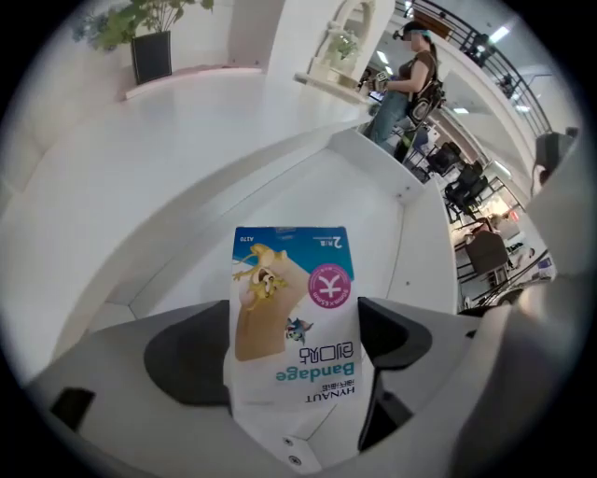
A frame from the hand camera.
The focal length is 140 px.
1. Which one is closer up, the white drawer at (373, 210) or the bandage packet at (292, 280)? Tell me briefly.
The bandage packet, by the look of it.
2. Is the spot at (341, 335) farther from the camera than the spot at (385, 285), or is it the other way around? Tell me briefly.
The farther one is the spot at (385, 285).
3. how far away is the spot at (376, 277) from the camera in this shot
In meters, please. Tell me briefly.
The camera is 0.210 metres from the spot at (376, 277).
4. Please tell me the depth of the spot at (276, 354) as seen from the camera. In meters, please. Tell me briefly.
Maybe 0.072 metres.
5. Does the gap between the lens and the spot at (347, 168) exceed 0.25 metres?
Yep.
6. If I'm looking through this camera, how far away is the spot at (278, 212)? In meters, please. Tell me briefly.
That's 0.216 metres.
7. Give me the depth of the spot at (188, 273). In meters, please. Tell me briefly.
Roughly 0.136 metres.
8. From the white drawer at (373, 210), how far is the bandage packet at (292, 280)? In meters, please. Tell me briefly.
Close to 0.272 metres.
